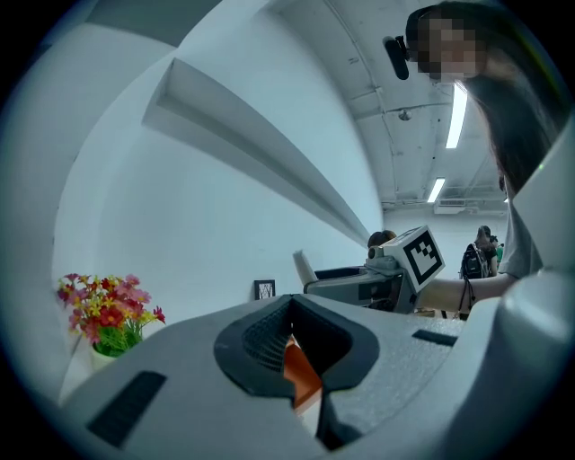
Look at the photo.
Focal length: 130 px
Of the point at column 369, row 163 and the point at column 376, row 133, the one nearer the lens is the point at column 376, row 133.
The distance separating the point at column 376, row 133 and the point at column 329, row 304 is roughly 2587 millimetres.
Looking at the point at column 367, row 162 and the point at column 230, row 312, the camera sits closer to the point at column 230, row 312.
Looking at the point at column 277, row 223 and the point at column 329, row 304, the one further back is the point at column 277, row 223.
